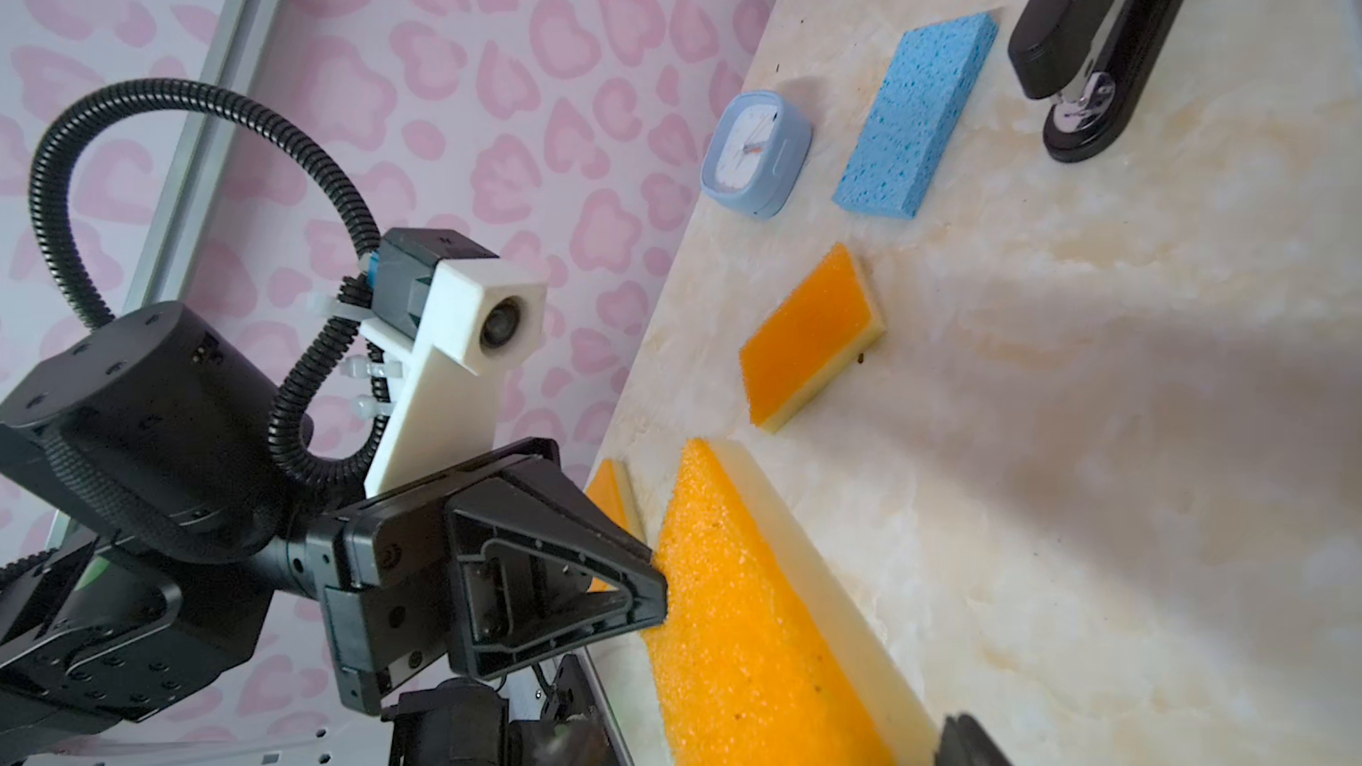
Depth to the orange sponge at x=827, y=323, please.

Around 39.2 cm.

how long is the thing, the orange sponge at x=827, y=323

Around 11.6 cm.

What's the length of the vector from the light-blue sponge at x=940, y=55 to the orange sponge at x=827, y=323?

Around 17.4 cm.

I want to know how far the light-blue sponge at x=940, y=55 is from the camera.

Around 38.1 cm.

